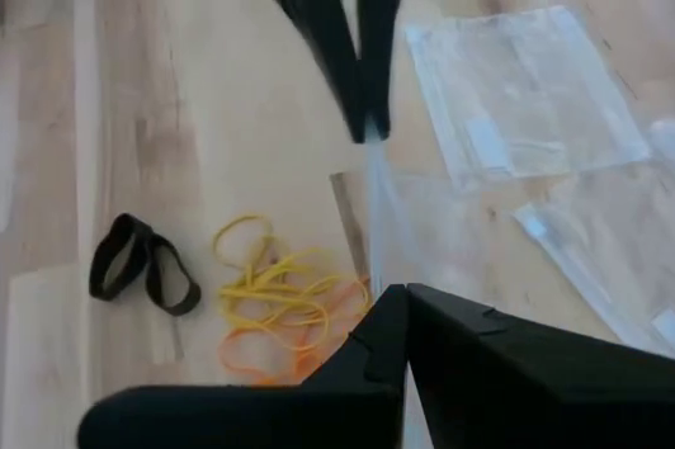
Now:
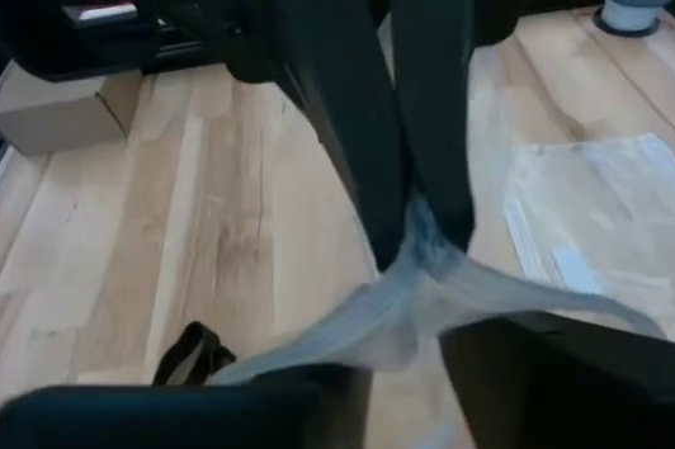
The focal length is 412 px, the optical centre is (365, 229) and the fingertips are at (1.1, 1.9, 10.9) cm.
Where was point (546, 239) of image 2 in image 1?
[460, 111]
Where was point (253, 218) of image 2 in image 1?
[170, 108]
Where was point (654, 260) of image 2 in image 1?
[553, 126]
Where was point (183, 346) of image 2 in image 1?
[115, 238]
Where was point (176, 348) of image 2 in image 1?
[109, 239]
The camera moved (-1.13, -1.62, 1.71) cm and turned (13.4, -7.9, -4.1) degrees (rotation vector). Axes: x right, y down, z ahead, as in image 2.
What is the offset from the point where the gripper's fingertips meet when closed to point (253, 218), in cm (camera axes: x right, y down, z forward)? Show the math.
In image 1: (170, 108)
Lens distortion: small, but there's too little parallax to triangulate reliably
Estimated depth ≈ 33.1 cm
Right of the camera = (x − centre x) × depth / focal length = (253 − 365) × 33.1 / 412 = -9.0 cm
Down from the camera = (y − centre y) × depth / focal length = (218 − 229) × 33.1 / 412 = -0.9 cm
From the fingertips = (right, down, depth) − fingertips = (-9.0, -0.9, 33.1) − (1.1, 1.9, 10.9) = (-10.1, -2.8, 22.2) cm
Between the fingers? no
